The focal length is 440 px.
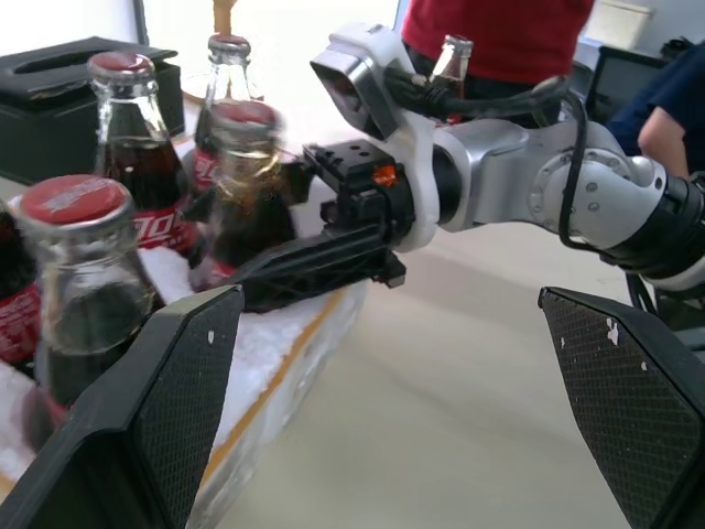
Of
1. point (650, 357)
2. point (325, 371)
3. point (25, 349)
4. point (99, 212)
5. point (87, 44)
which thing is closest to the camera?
point (650, 357)

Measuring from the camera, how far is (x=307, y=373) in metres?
0.268

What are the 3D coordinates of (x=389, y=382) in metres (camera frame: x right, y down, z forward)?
(0.027, 0.084, 0.313)

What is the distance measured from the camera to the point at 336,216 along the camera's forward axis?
0.728ft

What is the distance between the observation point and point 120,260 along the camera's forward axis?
13.7 cm

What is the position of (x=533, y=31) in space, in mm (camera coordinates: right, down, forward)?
(370, -478, 881)

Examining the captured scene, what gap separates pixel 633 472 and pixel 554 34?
1.030 meters

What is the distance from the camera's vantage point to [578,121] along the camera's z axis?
221mm

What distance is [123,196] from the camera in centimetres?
13.4

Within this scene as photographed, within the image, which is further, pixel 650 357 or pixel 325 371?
pixel 325 371

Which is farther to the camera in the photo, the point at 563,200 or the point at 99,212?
the point at 563,200

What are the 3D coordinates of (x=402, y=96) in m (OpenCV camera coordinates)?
(0.022, -0.072, 0.185)

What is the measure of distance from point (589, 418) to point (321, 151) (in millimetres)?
186

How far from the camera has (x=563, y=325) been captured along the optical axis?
0.308 feet

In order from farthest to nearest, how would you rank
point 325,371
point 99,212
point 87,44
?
point 87,44 > point 325,371 > point 99,212

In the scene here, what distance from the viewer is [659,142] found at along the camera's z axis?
921mm

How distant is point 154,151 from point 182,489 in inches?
7.67

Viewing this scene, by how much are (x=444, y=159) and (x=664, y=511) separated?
0.190m

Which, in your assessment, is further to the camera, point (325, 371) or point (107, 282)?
point (325, 371)

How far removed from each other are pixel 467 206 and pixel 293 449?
0.577 feet

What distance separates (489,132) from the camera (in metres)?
0.232

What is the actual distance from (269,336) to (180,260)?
0.251ft

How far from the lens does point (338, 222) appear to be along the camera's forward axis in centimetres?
21.7
